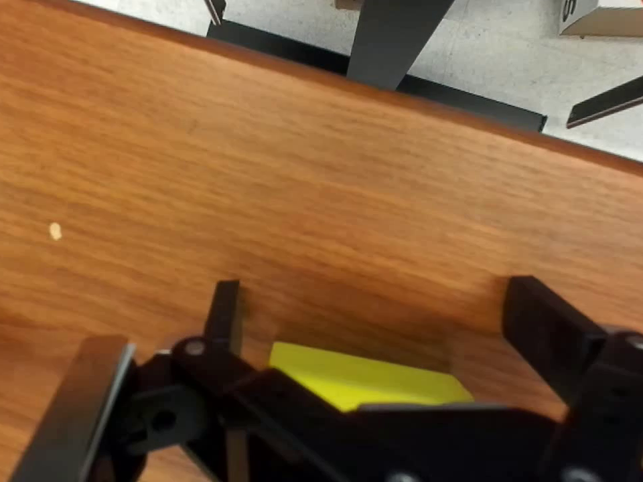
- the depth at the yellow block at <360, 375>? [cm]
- Maybe 14.8 centimeters.
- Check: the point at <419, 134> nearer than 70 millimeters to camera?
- No.
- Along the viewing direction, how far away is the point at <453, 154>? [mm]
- I'd say 165 millimeters.
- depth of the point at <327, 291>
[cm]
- Its depth is about 17.0 centimeters.
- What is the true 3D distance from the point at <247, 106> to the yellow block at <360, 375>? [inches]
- Around 3.8 inches.
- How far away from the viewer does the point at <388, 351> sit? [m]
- Depth: 0.171 meters.
